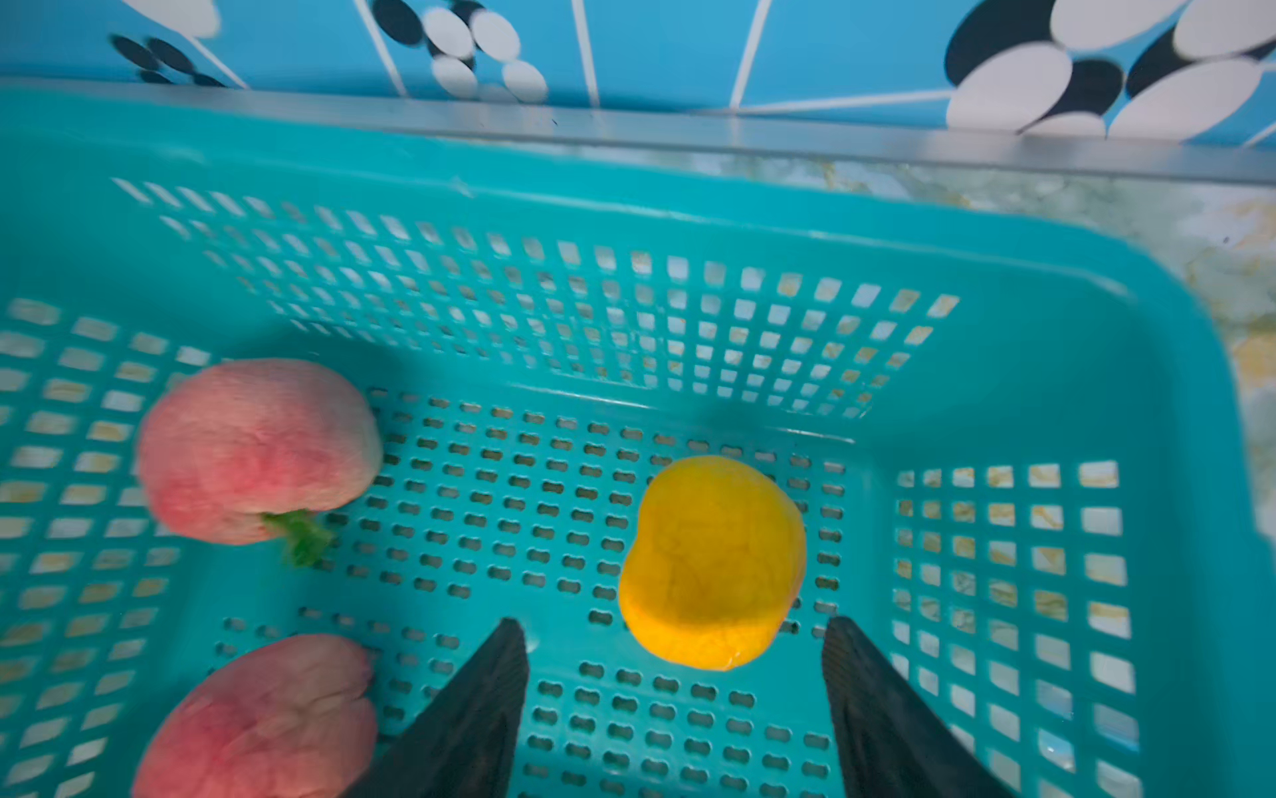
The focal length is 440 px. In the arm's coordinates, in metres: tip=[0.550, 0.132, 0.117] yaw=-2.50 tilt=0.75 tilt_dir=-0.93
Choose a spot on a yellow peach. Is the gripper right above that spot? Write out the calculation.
Yellow peach: at (710, 562)
Going straight down, the gripper lands at: (665, 613)
Error right in the picture ≈ 0.014 m
Error up in the picture ≈ 0.013 m
Picture right, in the arm's axes = (cos(yaw), sin(yaw)) = (cos(-2.50), sin(-2.50)) = (-0.801, -0.598)
Picture up, in the arm's axes = (-sin(yaw), cos(yaw)) = (0.598, -0.801)
Move = error right × picture right + error up × picture up = 0.014 × (-0.801, -0.598) + 0.013 × (0.598, -0.801) = (-0.003, -0.019) m
New position = tip + move = (0.550, 0.132) + (-0.003, -0.019) = (0.547, 0.113) m
Length of the move = √((-0.003)² + (-0.019)²) = 0.019 m
Lined up (within 0.02 m)? 0.019 < 0.02, so yes
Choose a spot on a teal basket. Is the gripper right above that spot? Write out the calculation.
Teal basket: at (621, 207)
Going straight down, the gripper lands at: (665, 613)
Error right in the picture ≈ -0.012 m
Error up in the picture ≈ 0.095 m
Picture right, in the arm's axes = (cos(yaw), sin(yaw)) = (cos(-2.50), sin(-2.50)) = (-0.801, -0.598)
Picture up, in the arm's axes = (-sin(yaw), cos(yaw)) = (0.598, -0.801)
Move = error right × picture right + error up × picture up = -0.012 × (-0.801, -0.598) + 0.095 × (0.598, -0.801) = (0.066, -0.069) m
New position = tip + move = (0.550, 0.132) + (0.066, -0.069) = (0.616, 0.063) m
Length of the move = √(0.066² + (-0.069)²) = 0.095 m
Lined up (within 0.02 m)? 0.095 ≥ 0.02, so no
